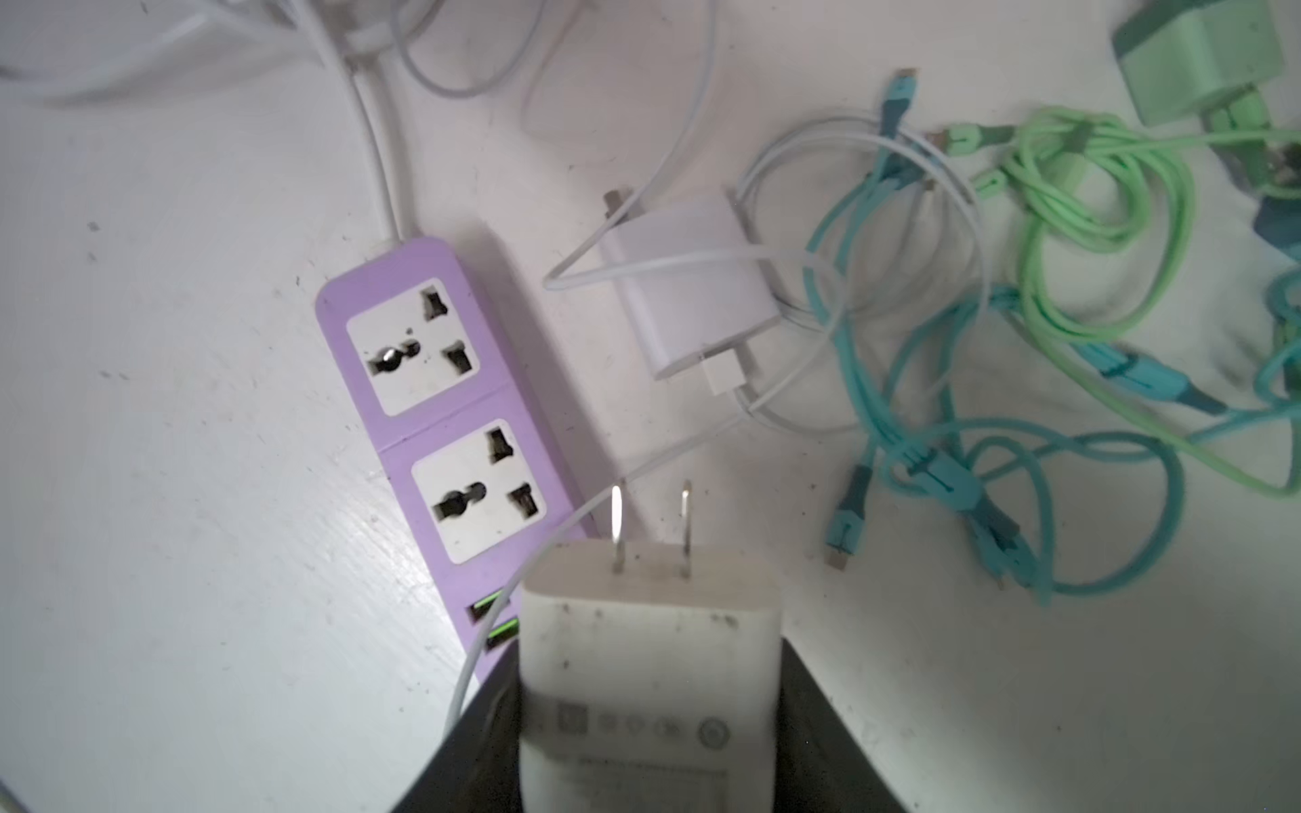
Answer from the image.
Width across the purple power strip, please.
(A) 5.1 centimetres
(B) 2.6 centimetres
A
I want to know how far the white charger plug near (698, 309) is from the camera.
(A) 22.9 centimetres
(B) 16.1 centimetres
B
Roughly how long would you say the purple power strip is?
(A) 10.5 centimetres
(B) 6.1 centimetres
A
